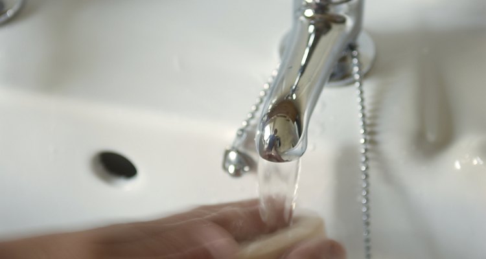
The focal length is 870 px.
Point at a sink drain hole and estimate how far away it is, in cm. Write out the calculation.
Position in the image: (116, 165)
Opposite edges: (96, 155), (136, 174)
Size in pixels = √((136 − 96)² + (174 − 155)²) = 44 px
Actual size ≈ 2.6 cm
Distance from the camera = focal length × actual size / size in pixels = 870 × 2.6 / 44 = 51.4 cm
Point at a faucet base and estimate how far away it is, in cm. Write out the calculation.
Position in the image: (346, 60)
Opposite edges: (281, 56), (374, 57)
Size in pixels = √((374 − 281)² + (57 − 56)²) = 93 px
Actual size ≈ 5.1 cm
Distance from the camera = focal length × actual size / size in pixels = 870 × 5.1 / 93 = 47.7 cm
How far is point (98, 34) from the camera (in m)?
0.53
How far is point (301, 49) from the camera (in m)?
0.43
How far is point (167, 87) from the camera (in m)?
0.50
